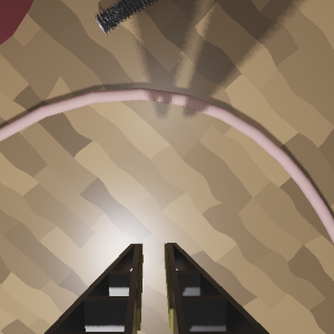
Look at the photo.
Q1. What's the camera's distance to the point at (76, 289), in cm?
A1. 21.6

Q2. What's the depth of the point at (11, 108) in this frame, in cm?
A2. 18.7

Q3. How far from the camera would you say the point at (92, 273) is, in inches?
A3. 8.4

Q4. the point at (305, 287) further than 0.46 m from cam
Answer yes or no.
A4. no

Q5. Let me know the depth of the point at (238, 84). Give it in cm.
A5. 18.8

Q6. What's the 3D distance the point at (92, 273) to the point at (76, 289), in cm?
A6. 1.6

